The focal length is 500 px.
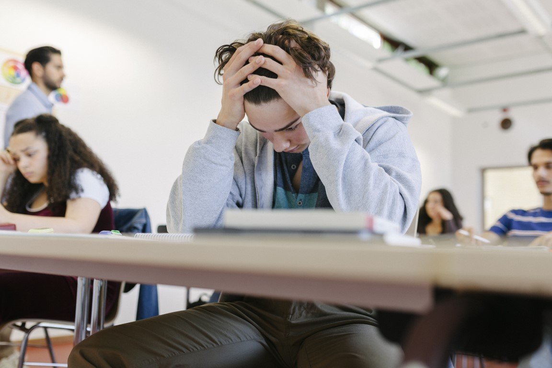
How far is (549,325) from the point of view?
40 centimetres

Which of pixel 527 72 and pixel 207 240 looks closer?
pixel 207 240

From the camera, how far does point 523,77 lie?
7625 millimetres

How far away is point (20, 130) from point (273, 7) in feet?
10.7

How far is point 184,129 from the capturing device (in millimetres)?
4359

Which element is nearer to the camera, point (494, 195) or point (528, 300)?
point (528, 300)

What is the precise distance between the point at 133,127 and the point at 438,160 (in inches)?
211

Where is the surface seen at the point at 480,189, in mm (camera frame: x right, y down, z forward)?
(3245, 95, 7965)

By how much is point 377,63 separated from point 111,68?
10.7ft

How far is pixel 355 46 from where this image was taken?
5.93 meters

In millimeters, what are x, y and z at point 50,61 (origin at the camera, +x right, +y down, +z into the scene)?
(-1546, -838, 3441)

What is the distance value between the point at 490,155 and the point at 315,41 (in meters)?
7.59

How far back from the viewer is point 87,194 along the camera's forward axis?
6.01 ft

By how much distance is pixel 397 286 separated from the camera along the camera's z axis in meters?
0.33

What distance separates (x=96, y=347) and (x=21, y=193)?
1643 mm

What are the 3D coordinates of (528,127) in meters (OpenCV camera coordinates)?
(3.79, -0.85, 7.54)

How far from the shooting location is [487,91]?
7.99 metres

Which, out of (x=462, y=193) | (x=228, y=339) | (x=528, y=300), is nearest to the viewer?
(x=528, y=300)

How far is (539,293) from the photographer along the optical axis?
0.92 ft

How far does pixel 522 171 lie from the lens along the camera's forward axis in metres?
7.62

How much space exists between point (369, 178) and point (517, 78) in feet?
25.6

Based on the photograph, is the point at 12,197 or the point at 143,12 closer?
the point at 12,197

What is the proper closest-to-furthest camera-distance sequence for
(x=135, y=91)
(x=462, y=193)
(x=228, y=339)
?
(x=228, y=339) → (x=135, y=91) → (x=462, y=193)
